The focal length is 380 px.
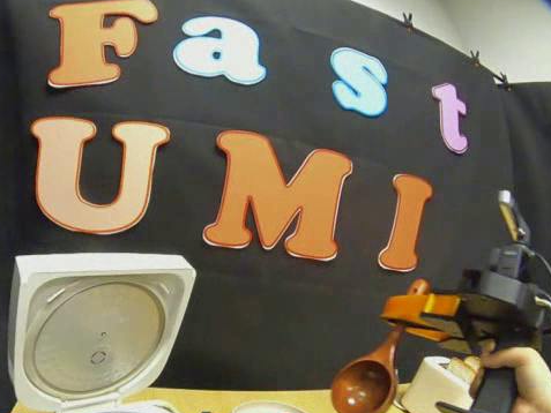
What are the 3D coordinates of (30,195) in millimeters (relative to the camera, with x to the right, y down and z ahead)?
(-571, -50, 740)

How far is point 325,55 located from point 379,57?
0.682 feet

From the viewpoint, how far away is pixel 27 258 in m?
0.308

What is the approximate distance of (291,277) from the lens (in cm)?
94.7

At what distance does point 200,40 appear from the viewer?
2.824 ft

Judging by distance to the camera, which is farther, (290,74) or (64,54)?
(290,74)

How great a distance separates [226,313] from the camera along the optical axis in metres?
0.894

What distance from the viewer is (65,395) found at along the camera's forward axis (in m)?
0.363

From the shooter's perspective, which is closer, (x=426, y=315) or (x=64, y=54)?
(x=426, y=315)

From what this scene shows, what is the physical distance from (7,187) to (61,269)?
0.591 m

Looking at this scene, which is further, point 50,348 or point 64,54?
point 64,54

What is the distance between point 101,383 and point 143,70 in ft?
2.550

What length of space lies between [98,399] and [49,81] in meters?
0.805

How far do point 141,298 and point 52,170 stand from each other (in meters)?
0.534

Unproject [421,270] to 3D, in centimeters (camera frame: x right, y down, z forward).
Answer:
(47.9, 19.1, 110.1)

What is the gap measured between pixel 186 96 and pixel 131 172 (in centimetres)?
25.3

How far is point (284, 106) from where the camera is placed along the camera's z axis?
931mm

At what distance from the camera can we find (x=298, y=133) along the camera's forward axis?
0.943 metres

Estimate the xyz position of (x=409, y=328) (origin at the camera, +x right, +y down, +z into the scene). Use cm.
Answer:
(16.9, 14.3, 39.6)

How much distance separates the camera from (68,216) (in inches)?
30.15

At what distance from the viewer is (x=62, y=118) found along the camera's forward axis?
74.9 cm

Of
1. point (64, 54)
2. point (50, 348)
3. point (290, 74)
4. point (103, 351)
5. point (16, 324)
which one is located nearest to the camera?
point (16, 324)

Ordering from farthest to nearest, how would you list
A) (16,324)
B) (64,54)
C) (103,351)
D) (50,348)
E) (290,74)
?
(290,74) → (64,54) → (103,351) → (50,348) → (16,324)
